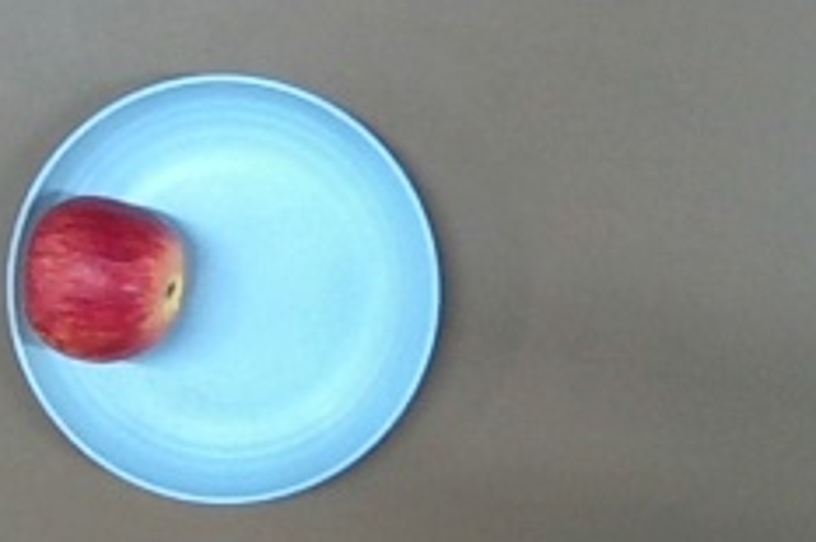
Query: width of the apple near [103, 260]?
[A] 6.9 cm
[B] 3.4 cm
Result: [A]
Query: Depth to the apple near [103, 260], please.
[A] 107.8 cm
[B] 202.5 cm
[C] 57.4 cm
Result: [C]
Query: What's the camera's distance to the blue plate?
[A] 141.3 cm
[B] 29.5 cm
[C] 64.6 cm
Result: [C]
